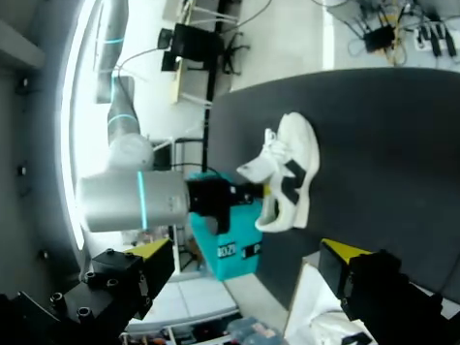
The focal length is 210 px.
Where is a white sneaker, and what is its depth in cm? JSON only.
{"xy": [287, 164], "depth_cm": 44.1}
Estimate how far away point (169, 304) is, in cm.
248.9
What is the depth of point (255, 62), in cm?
210.8
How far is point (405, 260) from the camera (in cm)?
25.3
